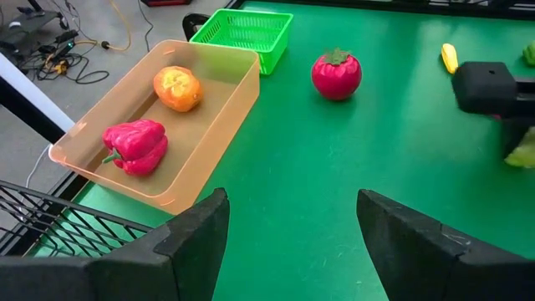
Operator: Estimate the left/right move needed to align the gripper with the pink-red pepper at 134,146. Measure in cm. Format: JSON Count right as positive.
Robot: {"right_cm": -17.8}
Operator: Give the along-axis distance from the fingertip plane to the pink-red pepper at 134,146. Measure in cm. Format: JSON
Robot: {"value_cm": 21.7}
